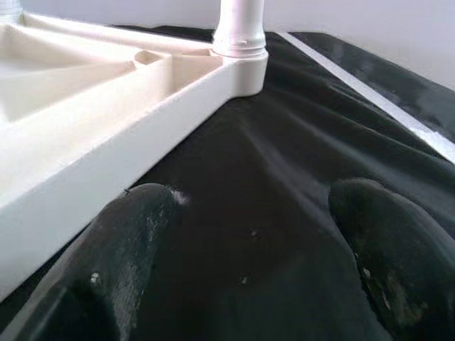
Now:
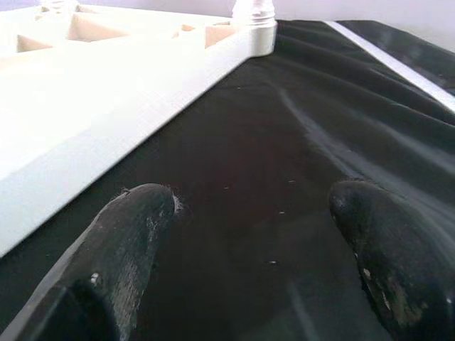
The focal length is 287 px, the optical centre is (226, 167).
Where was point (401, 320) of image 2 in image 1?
on the gripper
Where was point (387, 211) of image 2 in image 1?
on the gripper
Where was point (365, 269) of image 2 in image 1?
on the gripper
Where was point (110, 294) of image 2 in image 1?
on the gripper
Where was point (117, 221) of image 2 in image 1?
on the gripper
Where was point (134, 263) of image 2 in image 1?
on the gripper
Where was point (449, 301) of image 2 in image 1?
on the gripper
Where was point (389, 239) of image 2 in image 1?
on the gripper
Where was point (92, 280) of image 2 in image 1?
on the gripper
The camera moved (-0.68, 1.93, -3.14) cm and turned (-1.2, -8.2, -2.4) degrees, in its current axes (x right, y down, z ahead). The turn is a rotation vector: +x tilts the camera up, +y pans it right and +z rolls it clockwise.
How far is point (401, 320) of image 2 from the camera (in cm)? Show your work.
Match in image 1: it moves with the camera, so can't triangulate
Depth ≈ 6.3 cm
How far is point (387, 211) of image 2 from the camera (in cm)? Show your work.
Match in image 1: it moves with the camera, so can't triangulate
Depth ≈ 7.2 cm
